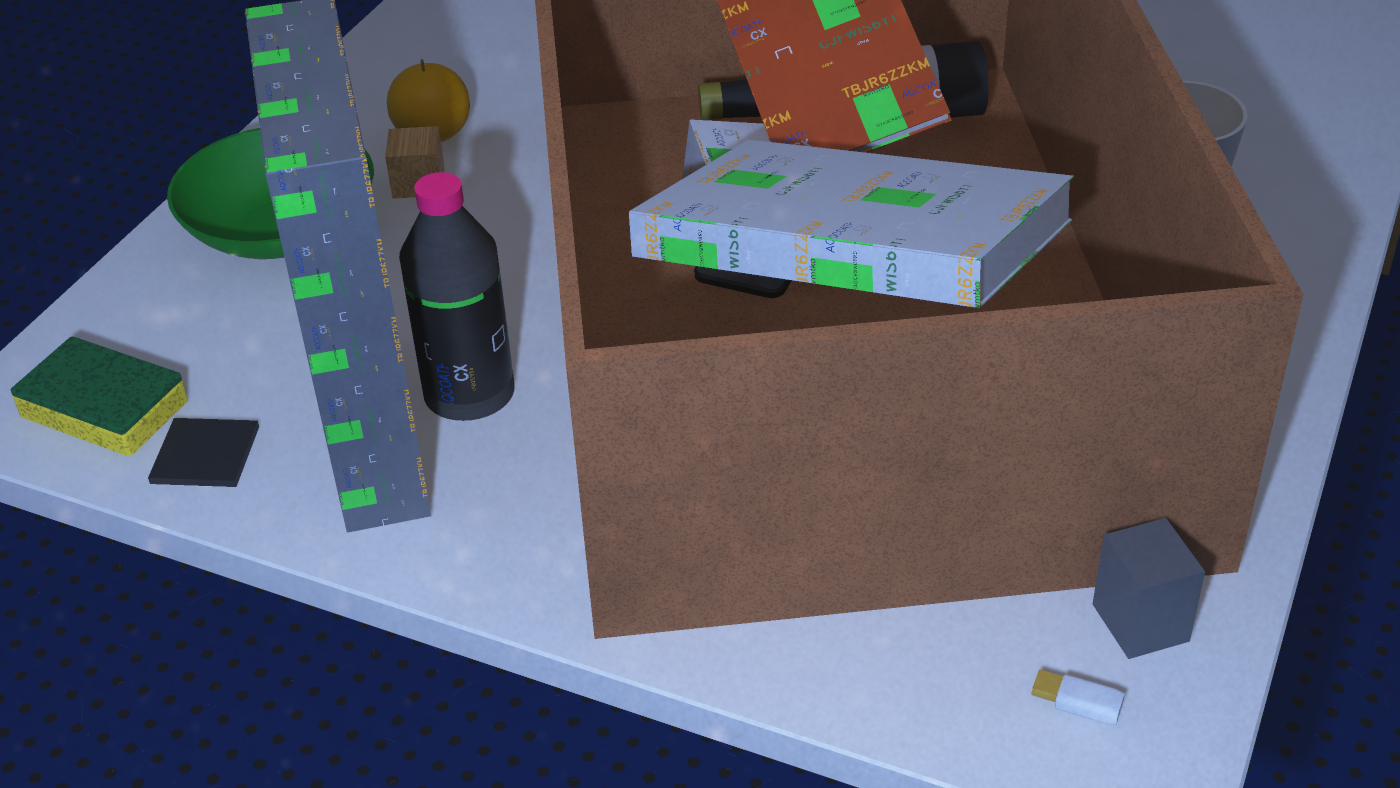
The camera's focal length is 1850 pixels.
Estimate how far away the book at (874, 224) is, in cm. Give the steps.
Physical span ~ 24.1 cm
Opposite edges: (649, 200), (1046, 244)
Apparent span = sqrt((1046 - 649)**2 + (244 - 200)**2) = 399 px
Distance from the camera = focal length * physical span / apparent span = 1850 * 24.1 / 399 = 111.7 cm
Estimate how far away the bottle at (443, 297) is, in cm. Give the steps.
Physical span ~ 6.3 cm
Opposite edges: (407, 304), (501, 288)
Apparent span = sqrt((501 - 407)**2 + (304 - 288)**2) = 95 px
Distance from the camera = focal length * physical span / apparent span = 1850 * 6.3 / 95 = 122.7 cm
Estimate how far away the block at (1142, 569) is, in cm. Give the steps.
Physical span ~ 7.6 cm
Opposite edges: (1131, 527), (1165, 648)
Apparent span = sqrt((1165 - 1131)**2 + (648 - 527)**2) = 126 px
Distance from the camera = focal length * physical span / apparent span = 1850 * 7.6 / 126 = 111.6 cm
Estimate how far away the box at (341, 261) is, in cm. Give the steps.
Physical span ~ 5.5 cm
Opposite edges: (288, 272), (383, 253)
Apparent span = sqrt((383 - 288)**2 + (272 - 253)**2) = 97 px
Distance from the camera = focal length * physical span / apparent span = 1850 * 5.5 / 97 = 104.9 cm
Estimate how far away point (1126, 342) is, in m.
1.012
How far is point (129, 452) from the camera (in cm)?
125.5
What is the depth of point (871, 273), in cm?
105.2
